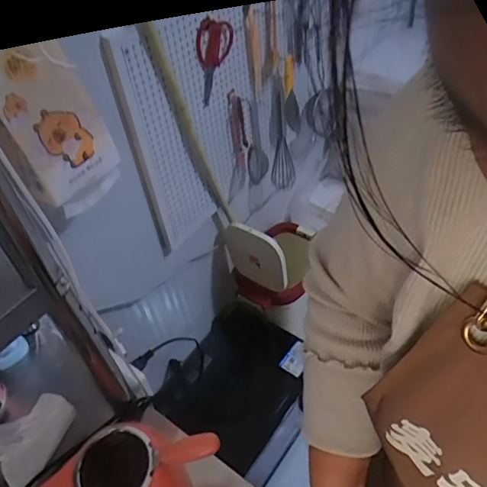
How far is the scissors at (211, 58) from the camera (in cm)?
97.1
